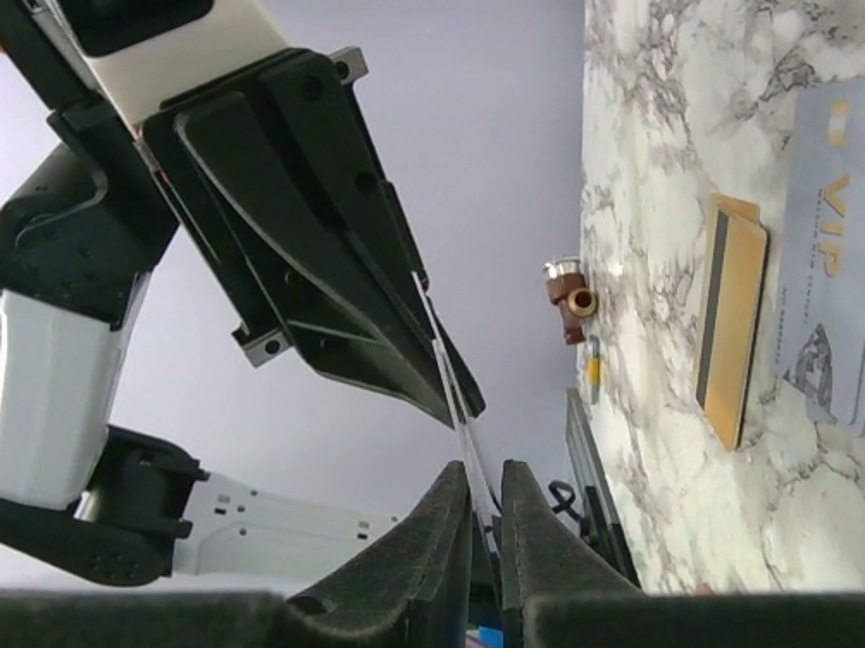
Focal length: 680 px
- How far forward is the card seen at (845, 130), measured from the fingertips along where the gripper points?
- 3.1 in
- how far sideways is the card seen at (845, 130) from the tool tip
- 3.6 in to the right
